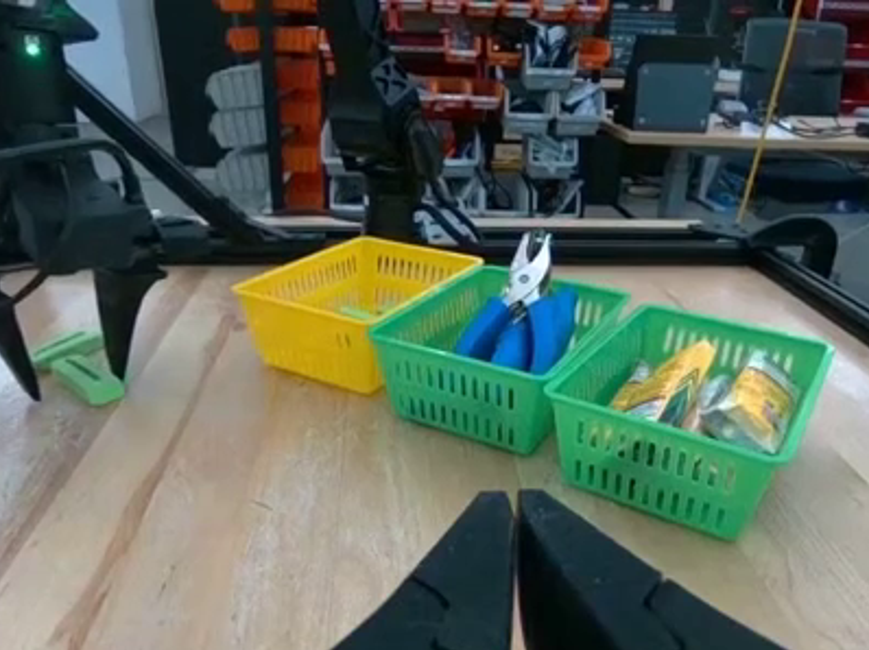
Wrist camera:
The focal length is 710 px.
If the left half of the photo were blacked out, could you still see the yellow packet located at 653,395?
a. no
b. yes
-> b. yes
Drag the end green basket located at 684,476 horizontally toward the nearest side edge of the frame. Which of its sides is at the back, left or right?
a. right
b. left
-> b. left
